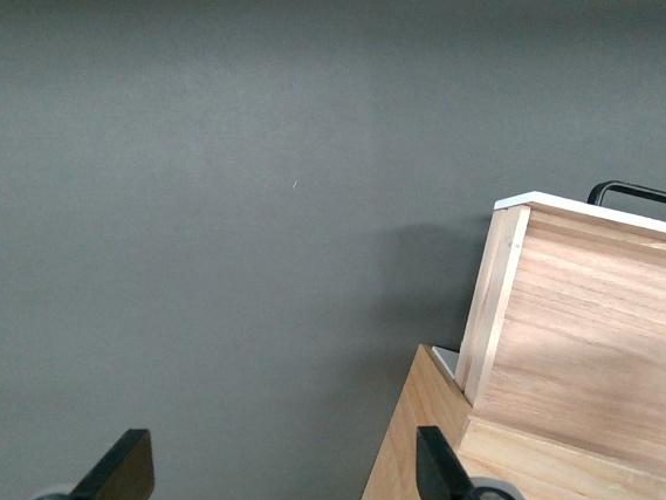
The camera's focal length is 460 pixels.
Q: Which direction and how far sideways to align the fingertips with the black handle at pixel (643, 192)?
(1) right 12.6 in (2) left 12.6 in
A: (1)
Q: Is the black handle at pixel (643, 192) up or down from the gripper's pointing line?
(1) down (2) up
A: (2)
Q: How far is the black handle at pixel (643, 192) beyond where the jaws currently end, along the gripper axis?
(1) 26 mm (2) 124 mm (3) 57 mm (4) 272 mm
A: (4)
